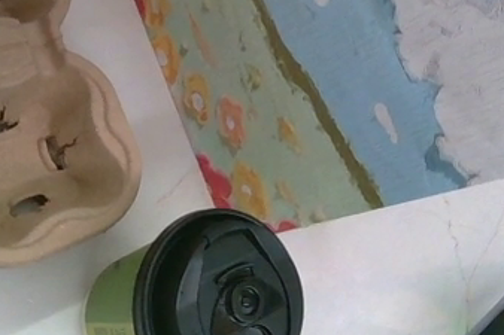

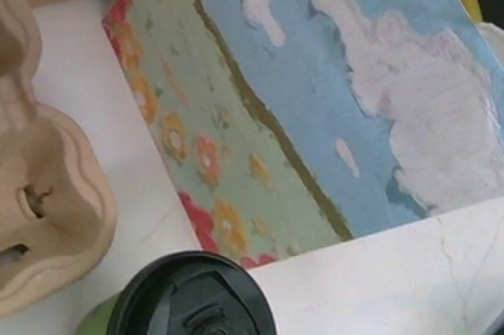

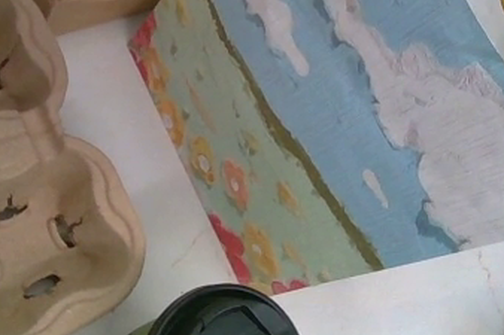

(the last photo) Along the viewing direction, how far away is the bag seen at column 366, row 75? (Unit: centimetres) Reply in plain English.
Along the camera's viewing axis, the bag seen at column 366, row 75 is 26.7cm out.
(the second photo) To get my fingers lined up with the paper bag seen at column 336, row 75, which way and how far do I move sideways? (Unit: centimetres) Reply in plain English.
The sideways correction needed to align the end effector with the paper bag seen at column 336, row 75 is 3.3cm to the right.
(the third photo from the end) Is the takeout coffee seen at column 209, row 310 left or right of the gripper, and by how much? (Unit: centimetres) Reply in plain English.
Lining my fingers up with the takeout coffee seen at column 209, row 310 takes a sideways move of 2.5cm to the left.
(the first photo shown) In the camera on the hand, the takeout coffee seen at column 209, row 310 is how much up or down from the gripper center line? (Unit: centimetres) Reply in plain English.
In the gripper's frame, the takeout coffee seen at column 209, row 310 sits relative to its pointing line, up or down, at 12.4cm down.
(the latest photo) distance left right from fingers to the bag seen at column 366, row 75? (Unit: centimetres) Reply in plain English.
The lateral shift required before the jaws line up with the bag seen at column 366, row 75 is 4.4cm to the right.
